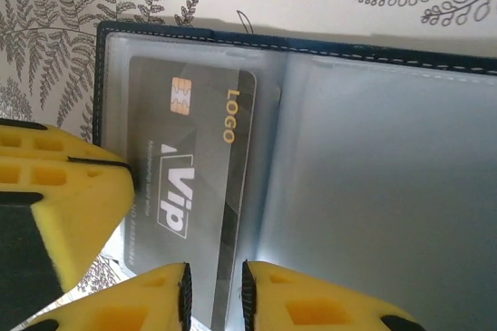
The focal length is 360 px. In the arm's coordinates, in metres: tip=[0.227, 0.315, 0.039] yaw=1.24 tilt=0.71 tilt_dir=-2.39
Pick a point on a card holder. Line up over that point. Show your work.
Card holder: at (365, 93)
Where the gripper would land: (258, 250)
Offset right in the picture ≈ 0.028 m
Offset up in the picture ≈ 0.048 m
Picture right, in the arm's axes = (cos(yaw), sin(yaw)) = (cos(1.24), sin(1.24)) = (0.325, 0.946)
Picture up, in the arm's axes = (-sin(yaw), cos(yaw)) = (-0.946, 0.325)
Move = offset right × picture right + offset up × picture up = 0.028 × (0.325, 0.946) + 0.048 × (-0.946, 0.325) = (-0.036, 0.042) m
Goal = tip + move = (0.227, 0.315) + (-0.036, 0.042) = (0.191, 0.357) m
Distance to move = √((-0.036)² + 0.042²) = 0.055 m
Already lined up (within 0.02 m)? 0.055 ≥ 0.02, so no
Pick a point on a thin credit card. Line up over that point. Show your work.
Thin credit card: at (189, 111)
Where the gripper would land: (258, 250)
Offset right in the picture ≈ -0.021 m
Offset up in the picture ≈ 0.043 m
Picture right, in the arm's axes = (cos(yaw), sin(yaw)) = (cos(1.24), sin(1.24)) = (0.325, 0.946)
Picture up, in the arm's axes = (-sin(yaw), cos(yaw)) = (-0.946, 0.325)
Move = offset right × picture right + offset up × picture up = -0.021 × (0.325, 0.946) + 0.043 × (-0.946, 0.325) = (-0.048, -0.006) m
Goal = tip + move = (0.227, 0.315) + (-0.048, -0.006) = (0.179, 0.309) m
Distance to move = √((-0.048)² + (-0.006)²) = 0.048 m
Already lined up (within 0.02 m)? 0.048 ≥ 0.02, so no
